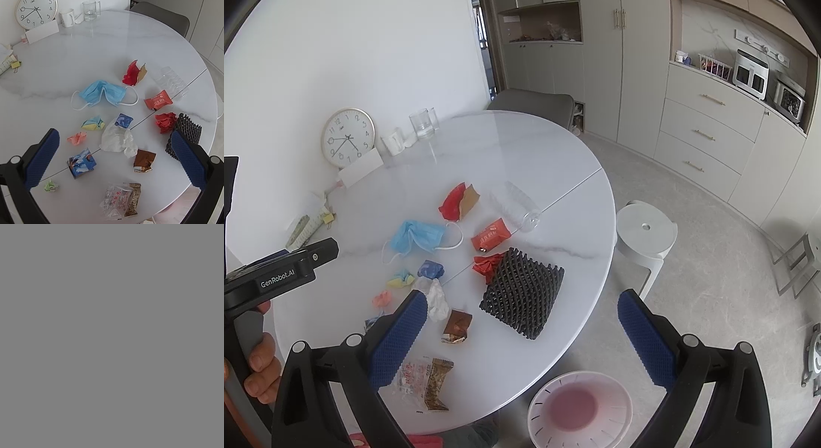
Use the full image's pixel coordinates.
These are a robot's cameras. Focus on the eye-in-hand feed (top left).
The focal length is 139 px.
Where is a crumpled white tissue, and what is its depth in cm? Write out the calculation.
Location: (118, 138)
Endpoints: (103, 132), (133, 140)
Span in pixels = √((133 - 103)² + (140 - 132)²) = 31 px
Real span ≈ 8.4 cm
Distance from the camera = focal length × real span / span in pixels = 139 × 8.4 / 31 = 37.7 cm
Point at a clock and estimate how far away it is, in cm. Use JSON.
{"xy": [36, 8], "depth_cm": 57.2}
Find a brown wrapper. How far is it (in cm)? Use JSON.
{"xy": [145, 159], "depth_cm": 31.3}
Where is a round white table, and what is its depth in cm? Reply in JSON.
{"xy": [94, 48], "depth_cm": 59.8}
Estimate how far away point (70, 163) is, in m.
0.29
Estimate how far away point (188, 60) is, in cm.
57.0
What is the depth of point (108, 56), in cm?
56.3
